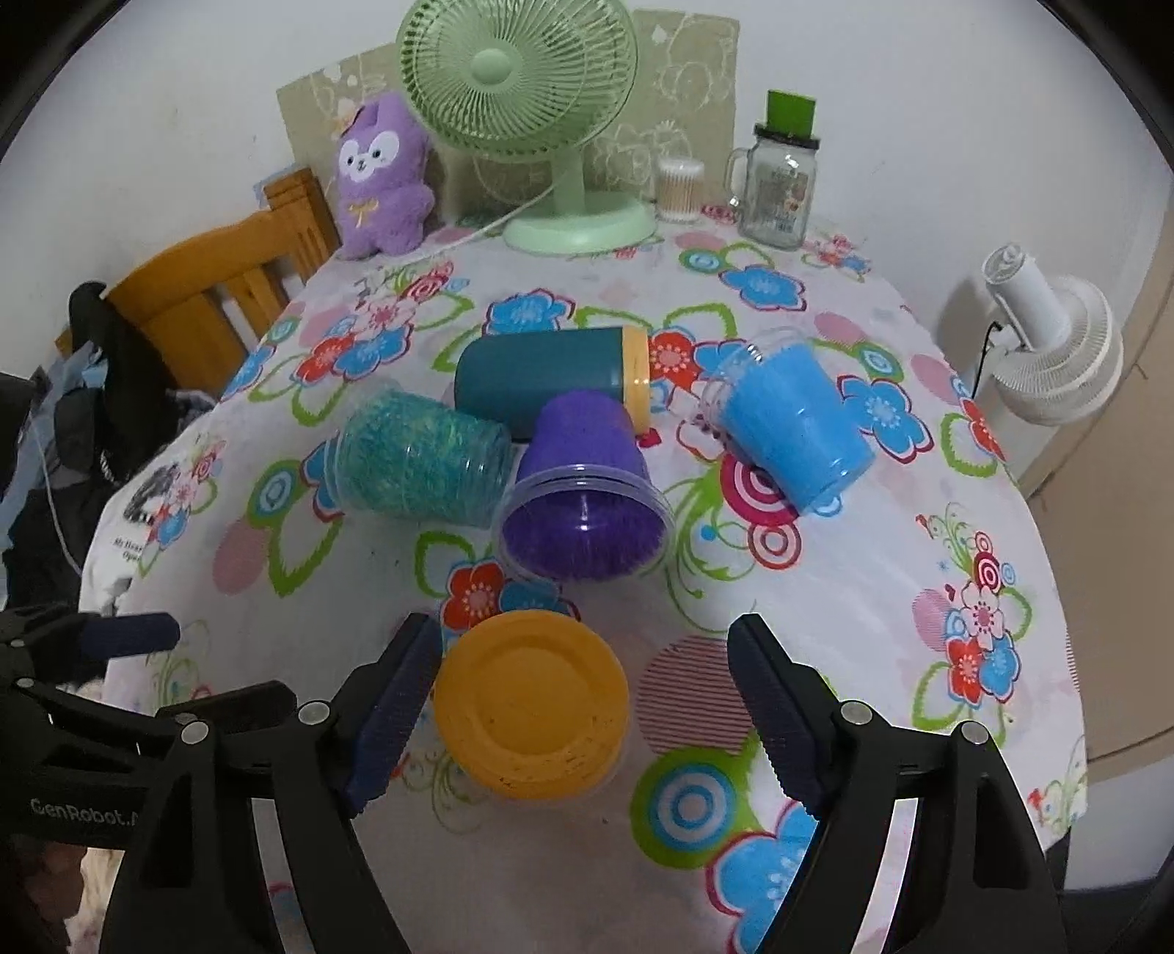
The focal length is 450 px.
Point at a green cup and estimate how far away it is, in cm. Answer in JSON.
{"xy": [423, 459], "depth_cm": 19.9}
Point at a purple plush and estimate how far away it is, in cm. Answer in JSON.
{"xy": [383, 183], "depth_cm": 39.1}
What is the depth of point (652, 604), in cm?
21.0
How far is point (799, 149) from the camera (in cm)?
31.1
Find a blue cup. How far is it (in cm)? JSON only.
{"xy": [788, 425], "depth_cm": 20.3}
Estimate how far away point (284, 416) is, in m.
0.31
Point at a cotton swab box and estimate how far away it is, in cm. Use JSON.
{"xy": [679, 191], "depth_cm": 42.4}
